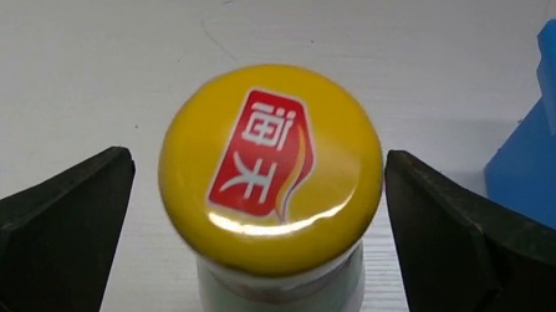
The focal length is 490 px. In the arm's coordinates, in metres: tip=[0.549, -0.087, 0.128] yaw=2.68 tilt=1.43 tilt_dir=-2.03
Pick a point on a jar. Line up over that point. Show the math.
Jar: at (270, 165)
Where the gripper would land: (264, 255)
Error right in the picture ≈ 0.007 m
Error up in the picture ≈ -0.036 m, after correcting for the viewing angle (in raw pixels, the point is above the landing spot)
Picture right, in the arm's axes = (cos(yaw), sin(yaw)) = (cos(2.68), sin(2.68)) = (-0.895, 0.445)
Picture up, in the arm's axes = (-sin(yaw), cos(yaw)) = (-0.445, -0.895)
Move = error right * picture right + error up * picture up = 0.007 * (-0.895, 0.445) + (-0.036) * (-0.445, -0.895) = (0.010, 0.035) m
New position = tip + move = (0.549, -0.087) + (0.010, 0.035) = (0.559, -0.052) m
Length of the move = sqrt(0.010^2 + 0.035^2) = 0.036 m
Lined up already (within 0.02 m)? 0.036 >= 0.02, so no
